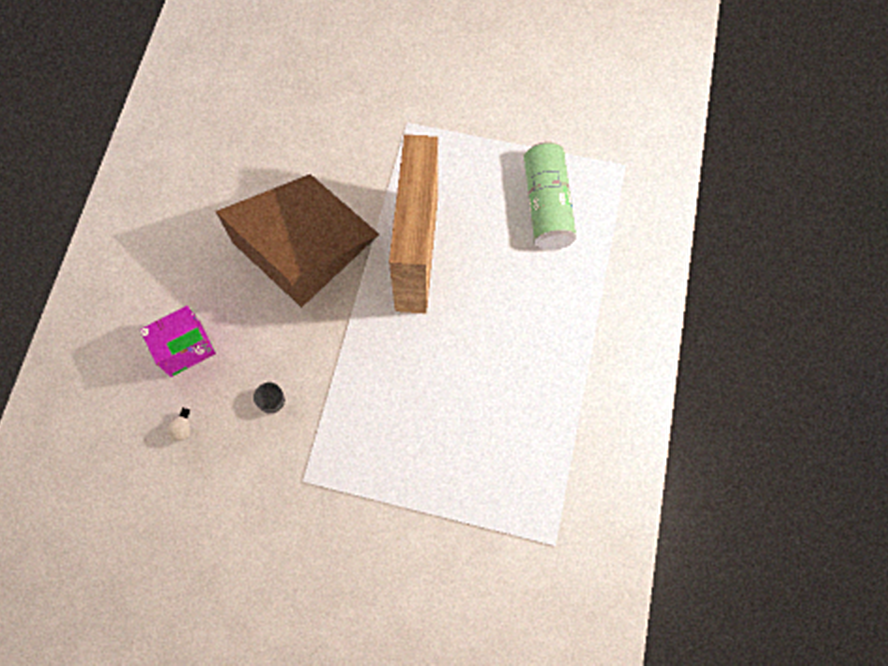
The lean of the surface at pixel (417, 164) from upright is 90 degrees.
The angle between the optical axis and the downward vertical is 19 degrees.
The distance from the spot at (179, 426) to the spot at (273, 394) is 117 millimetres.
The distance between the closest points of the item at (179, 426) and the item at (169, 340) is 48 millimetres.
